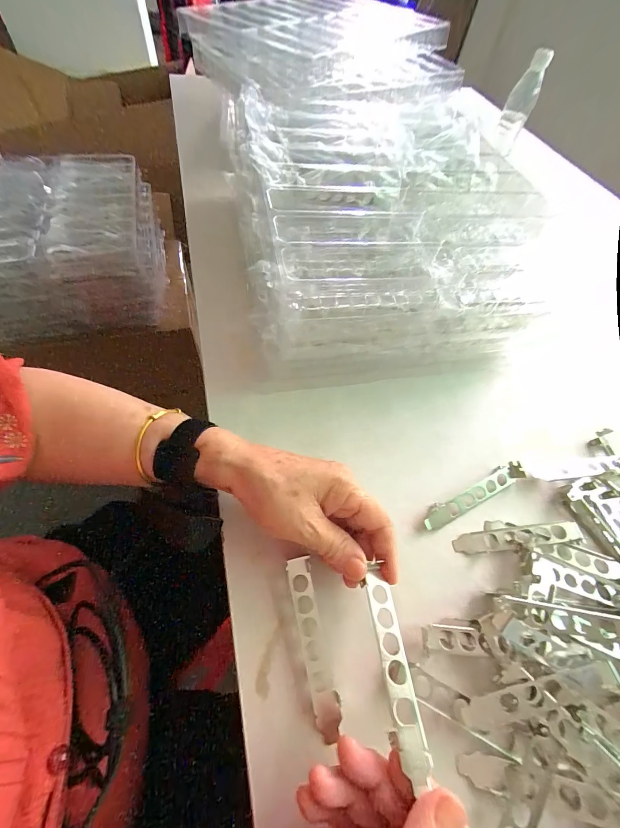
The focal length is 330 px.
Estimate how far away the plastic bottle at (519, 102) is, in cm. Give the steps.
Opposite edges: (549, 48), (498, 150)
True span ≈ 24.0 cm
Apparent span = √((549 − 498)² + (150 − 48)²) = 114 px
Distance from the camera = focal length × true span ÷ apparent span = 330 × 24.0 ÷ 114 = 69.5 cm
